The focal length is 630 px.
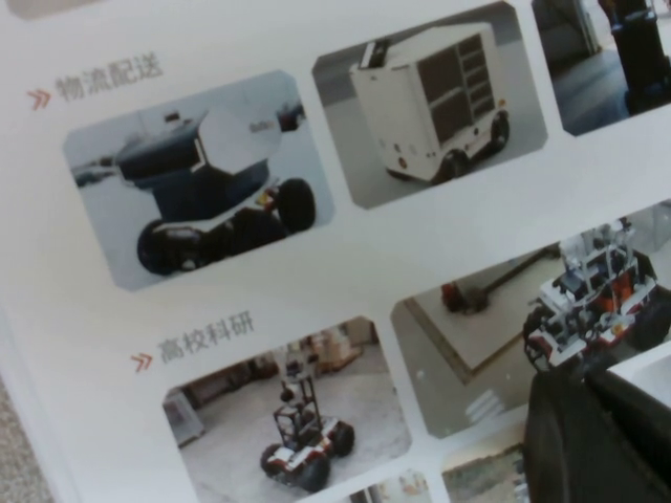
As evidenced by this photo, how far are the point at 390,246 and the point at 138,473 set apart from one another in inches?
2.36

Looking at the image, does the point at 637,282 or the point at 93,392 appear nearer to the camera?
the point at 93,392

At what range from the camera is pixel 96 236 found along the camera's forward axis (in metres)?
0.11

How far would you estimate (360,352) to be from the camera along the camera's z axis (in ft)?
0.39

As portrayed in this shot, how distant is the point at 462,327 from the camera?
0.399 feet

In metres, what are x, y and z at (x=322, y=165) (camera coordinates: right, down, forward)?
(-0.002, -0.017, 0.115)

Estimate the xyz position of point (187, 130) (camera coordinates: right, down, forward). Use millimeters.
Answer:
(-25, -23, 110)

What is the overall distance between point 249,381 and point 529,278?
58mm

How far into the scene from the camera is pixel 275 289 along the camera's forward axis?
0.11m

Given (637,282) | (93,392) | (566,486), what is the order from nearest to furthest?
(566,486), (93,392), (637,282)

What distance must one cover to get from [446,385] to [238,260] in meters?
0.05

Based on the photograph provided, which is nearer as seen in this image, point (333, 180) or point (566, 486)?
point (566, 486)

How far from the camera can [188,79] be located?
0.362ft

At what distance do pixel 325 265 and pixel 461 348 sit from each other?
3.1cm

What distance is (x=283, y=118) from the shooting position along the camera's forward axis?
0.11 m

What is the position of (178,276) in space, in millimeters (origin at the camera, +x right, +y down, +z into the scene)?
(-27, 3, 111)

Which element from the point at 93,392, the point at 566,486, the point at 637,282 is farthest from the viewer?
the point at 637,282

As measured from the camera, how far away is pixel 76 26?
0.351ft

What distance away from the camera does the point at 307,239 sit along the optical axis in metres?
0.12

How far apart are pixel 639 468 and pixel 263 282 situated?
0.212ft

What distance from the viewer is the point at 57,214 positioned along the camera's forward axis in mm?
107

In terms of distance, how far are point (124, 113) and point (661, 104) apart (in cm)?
10.4
